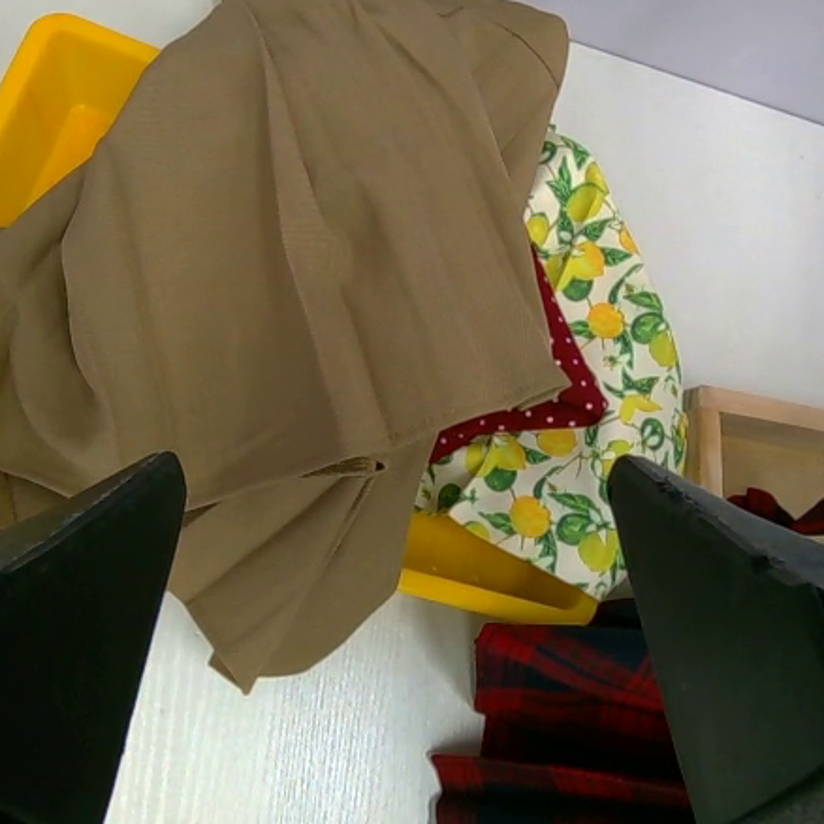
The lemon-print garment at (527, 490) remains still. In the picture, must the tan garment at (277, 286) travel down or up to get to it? Down
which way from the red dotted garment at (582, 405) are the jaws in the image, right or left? Left
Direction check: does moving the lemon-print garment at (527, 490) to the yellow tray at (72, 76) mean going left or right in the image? Left
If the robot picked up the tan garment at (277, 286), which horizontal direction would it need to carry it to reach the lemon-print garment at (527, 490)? Right
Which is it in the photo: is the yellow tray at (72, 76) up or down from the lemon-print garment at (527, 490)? Up
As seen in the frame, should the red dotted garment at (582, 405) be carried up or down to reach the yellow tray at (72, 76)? Up
